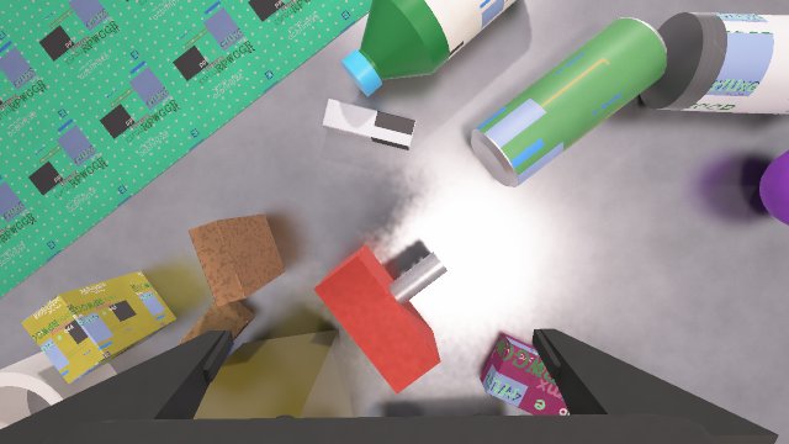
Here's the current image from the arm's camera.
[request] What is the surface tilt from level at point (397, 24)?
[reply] Approximately 33 deg.
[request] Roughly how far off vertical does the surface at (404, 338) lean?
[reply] Approximately 90 deg.
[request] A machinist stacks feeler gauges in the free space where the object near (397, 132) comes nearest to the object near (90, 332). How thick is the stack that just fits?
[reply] Approximately 19.6 cm.
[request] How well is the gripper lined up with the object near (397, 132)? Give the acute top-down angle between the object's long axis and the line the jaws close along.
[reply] Approximately 14 deg.
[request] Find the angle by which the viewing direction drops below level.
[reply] Approximately 86 deg.
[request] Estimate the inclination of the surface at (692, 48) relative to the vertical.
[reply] Approximately 0 deg.
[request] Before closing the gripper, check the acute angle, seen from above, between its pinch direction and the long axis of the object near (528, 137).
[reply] Approximately 38 deg.
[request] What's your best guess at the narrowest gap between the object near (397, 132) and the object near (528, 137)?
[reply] Approximately 4.3 cm.
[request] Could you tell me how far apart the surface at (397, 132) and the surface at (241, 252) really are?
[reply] Approximately 14.0 cm.
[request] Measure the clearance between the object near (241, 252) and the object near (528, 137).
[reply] Approximately 17.4 cm.
